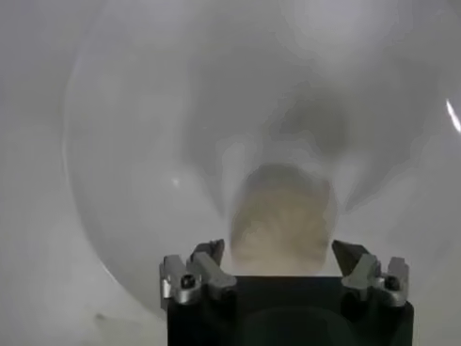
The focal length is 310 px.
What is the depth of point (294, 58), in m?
0.237
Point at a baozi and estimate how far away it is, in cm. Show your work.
Position in the image: (281, 221)
Opposite edges: (231, 219), (334, 219)
Size in the image = 334 − 231 = 103 px
Real size ≈ 8.6 cm
Depth = focal length × real size ÷ size in the image = 310 × 8.6 ÷ 103 = 25.9 cm
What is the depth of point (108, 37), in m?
0.208
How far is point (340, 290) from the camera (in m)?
0.156
